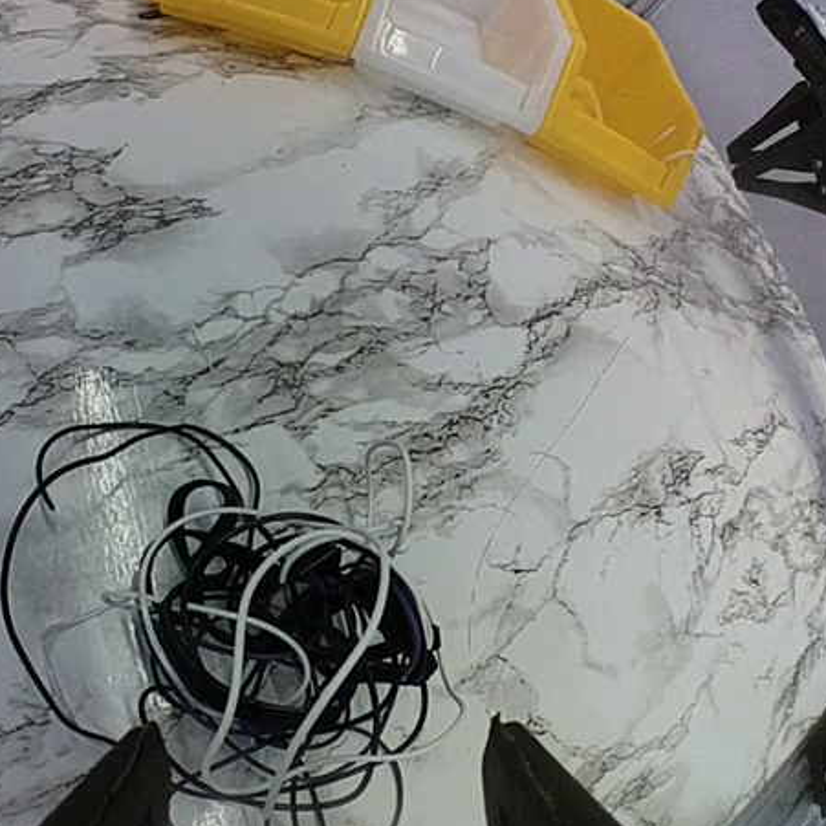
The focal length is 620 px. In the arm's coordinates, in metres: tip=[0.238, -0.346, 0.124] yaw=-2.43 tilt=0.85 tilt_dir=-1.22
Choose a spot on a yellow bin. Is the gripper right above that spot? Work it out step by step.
Yellow bin: pixel (315, 21)
Spot straight below the gripper: (205, 704)
Error right in the image ≈ 0.030 m
Error up in the image ≈ 0.323 m
Image right, in the arm's axes = (cos(yaw), sin(yaw)) = (cos(-2.43), sin(-2.43)) = (-0.757, -0.653)
Image up, in the arm's axes = (-sin(yaw), cos(yaw)) = (0.653, -0.757)
Move = error right × image right + error up × image up = 0.030 × (-0.757, -0.653) + 0.323 × (0.653, -0.757) = (0.188, -0.264) m
Target = tip + move = (0.238, -0.346) + (0.188, -0.264) = (0.426, -0.610) m
Distance to move = √(0.188² + (-0.264)²) = 0.324 m
Lined up (within 0.02 m)? 0.324 ≥ 0.02, so no
